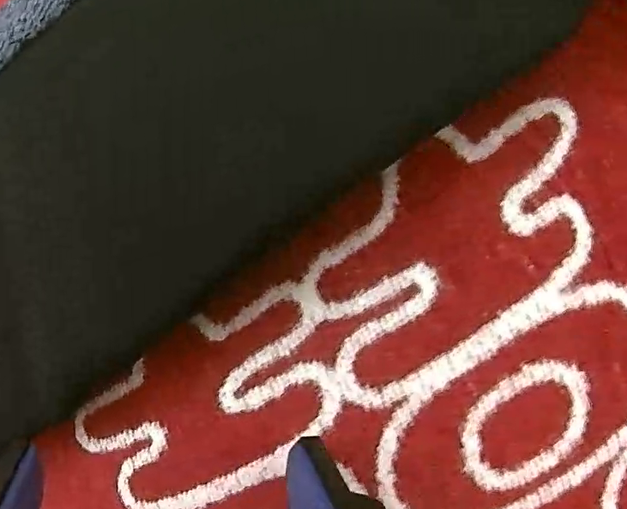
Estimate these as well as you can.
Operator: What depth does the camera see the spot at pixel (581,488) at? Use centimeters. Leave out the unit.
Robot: 11.5
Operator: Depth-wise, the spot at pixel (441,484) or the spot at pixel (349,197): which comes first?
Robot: spot at pixel (441,484)
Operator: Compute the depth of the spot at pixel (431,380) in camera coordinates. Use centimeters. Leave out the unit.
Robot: 13.2
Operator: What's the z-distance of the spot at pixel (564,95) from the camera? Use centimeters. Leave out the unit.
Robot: 13.7
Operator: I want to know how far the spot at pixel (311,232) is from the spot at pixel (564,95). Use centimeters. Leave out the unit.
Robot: 8.6
